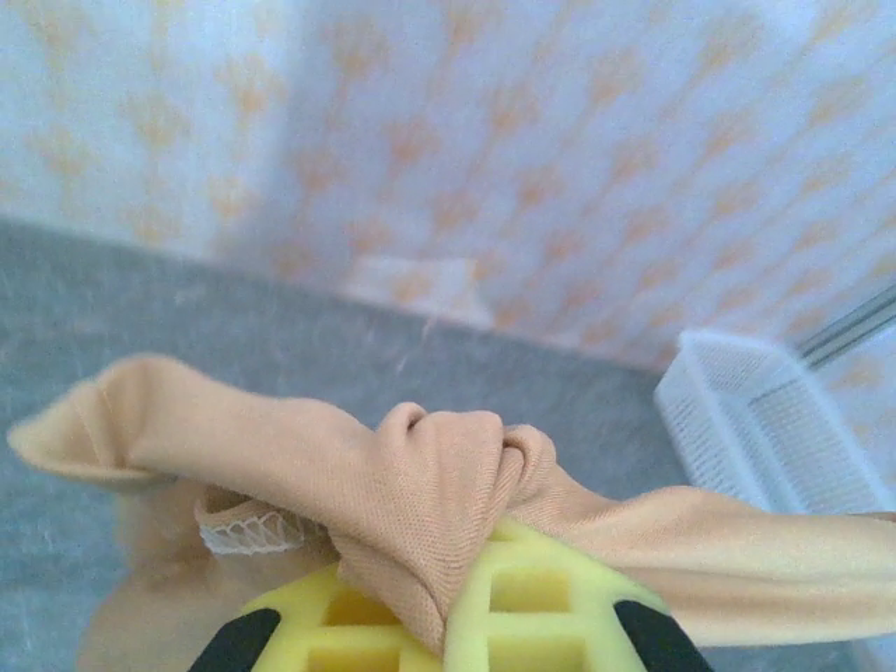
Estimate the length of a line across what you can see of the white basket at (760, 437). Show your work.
Physical span ≈ 29.0 cm
Edge pixels: (657, 388), (868, 462)
Span in the image = √((868 - 657)² + (462 - 388)²) = 224 px
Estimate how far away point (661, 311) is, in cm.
74.7
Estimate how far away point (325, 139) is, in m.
0.501
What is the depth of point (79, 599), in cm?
39.1
